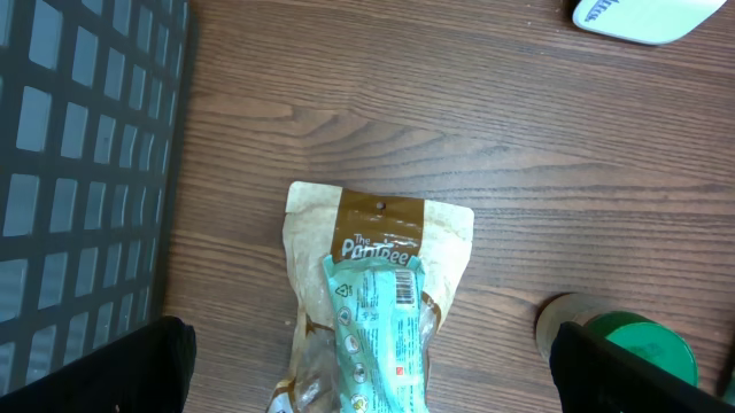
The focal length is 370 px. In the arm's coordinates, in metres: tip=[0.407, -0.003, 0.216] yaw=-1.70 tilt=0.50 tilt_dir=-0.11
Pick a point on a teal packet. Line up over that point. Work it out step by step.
Teal packet: at (376, 287)
Going straight down, the gripper lands at: (369, 262)
Error right in the image ≈ 0.005 m
Error up in the image ≈ -0.016 m
Image right, in the arm's axes = (cos(yaw), sin(yaw)) = (cos(-1.70), sin(-1.70)) = (-0.129, -0.992)
Image up, in the arm's axes = (-sin(yaw), cos(yaw)) = (0.992, -0.129)
Move = error right × image right + error up × image up = 0.005 × (-0.129, -0.992) + (-0.016) × (0.992, -0.129) = (-0.017, -0.003) m
Goal = tip + move = (0.407, -0.003) + (-0.017, -0.003) = (0.390, -0.006) m
Length of the move = √((-0.017)² + (-0.003)²) = 0.017 m
Already lined up (within 0.02 m)? 0.017 < 0.02, so yes
